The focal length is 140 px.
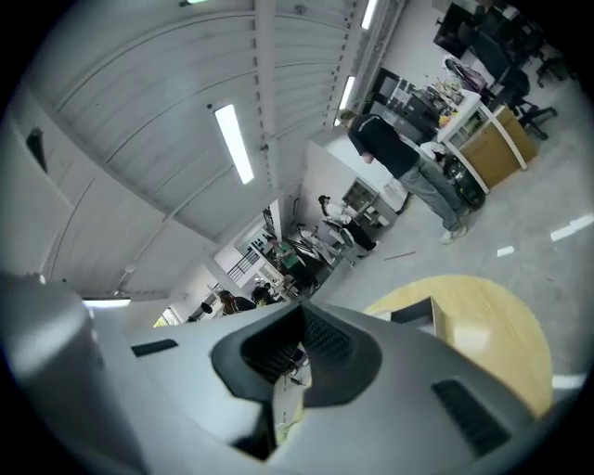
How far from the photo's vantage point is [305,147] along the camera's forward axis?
339.8 centimetres

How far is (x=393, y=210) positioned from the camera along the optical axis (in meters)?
2.855

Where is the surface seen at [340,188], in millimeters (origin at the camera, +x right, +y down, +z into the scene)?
(1079, -1249, 3681)

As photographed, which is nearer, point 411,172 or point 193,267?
point 411,172

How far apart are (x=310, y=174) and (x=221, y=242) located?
3200 millimetres

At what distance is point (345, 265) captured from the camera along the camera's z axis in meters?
3.340

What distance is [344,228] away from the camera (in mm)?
2859

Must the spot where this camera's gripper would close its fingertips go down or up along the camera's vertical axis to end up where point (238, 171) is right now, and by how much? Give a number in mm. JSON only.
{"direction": "up", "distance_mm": 922}

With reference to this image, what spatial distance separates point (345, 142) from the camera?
10.600 ft

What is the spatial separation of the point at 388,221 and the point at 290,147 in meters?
2.777

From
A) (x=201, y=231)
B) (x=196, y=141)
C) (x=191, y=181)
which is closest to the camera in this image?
(x=196, y=141)

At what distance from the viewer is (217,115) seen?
966 millimetres

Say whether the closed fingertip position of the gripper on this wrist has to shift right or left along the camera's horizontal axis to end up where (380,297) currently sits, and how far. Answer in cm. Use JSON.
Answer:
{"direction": "right", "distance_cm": 98.6}

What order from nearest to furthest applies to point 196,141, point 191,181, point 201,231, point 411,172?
point 411,172 → point 196,141 → point 191,181 → point 201,231

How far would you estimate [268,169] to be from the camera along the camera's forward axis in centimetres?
293.8

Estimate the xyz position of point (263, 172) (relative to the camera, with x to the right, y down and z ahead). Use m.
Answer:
(-0.837, -1.365, 2.871)

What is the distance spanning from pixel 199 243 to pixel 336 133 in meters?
4.468

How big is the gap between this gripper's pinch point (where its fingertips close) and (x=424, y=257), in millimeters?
1834

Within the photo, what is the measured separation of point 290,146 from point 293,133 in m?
0.317

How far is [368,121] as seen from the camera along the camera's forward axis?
3.238 feet

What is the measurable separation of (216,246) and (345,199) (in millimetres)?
3584

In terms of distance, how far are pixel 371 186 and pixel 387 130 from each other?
2.089 m

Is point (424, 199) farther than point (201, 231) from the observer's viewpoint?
No

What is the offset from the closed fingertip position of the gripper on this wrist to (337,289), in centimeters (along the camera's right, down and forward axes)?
(82.0, 120.6, 284.4)

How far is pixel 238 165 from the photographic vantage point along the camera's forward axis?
5.458 ft

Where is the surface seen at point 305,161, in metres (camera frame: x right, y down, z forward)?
(0.140, -2.149, 3.884)
